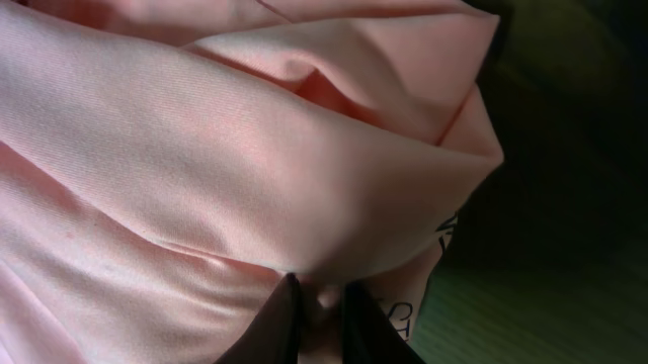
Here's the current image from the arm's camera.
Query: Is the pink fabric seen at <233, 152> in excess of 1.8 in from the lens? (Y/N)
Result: Y
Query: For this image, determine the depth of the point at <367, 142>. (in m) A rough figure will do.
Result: 0.08 m
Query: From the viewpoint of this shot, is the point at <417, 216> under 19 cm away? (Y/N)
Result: Y
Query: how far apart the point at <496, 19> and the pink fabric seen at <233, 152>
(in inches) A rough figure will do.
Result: 3 in
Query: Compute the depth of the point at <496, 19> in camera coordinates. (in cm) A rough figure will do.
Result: 8 cm
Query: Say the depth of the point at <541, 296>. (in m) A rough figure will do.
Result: 0.09 m
